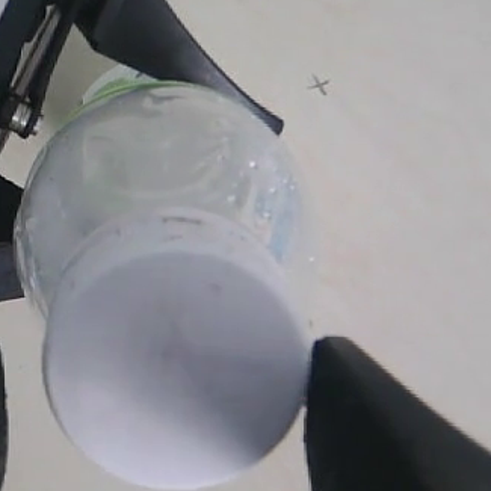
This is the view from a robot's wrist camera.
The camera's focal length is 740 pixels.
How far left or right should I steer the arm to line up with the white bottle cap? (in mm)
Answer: 2 to the right
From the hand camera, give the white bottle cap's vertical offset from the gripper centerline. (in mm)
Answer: 12 up
